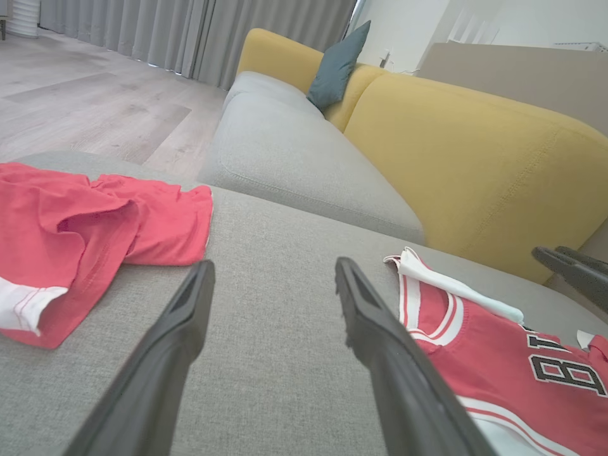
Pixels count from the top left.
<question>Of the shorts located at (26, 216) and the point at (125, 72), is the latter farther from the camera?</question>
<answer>Yes.</answer>
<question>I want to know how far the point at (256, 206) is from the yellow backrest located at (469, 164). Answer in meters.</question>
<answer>Roughly 0.589 m in a straight line.</answer>
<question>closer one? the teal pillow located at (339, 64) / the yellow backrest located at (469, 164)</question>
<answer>Going with the yellow backrest.</answer>
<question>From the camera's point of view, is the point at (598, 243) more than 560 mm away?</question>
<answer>Yes.</answer>
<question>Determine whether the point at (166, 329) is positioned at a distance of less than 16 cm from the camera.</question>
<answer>Yes.</answer>
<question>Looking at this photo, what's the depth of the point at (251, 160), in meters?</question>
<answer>I'd say 0.675 m.</answer>
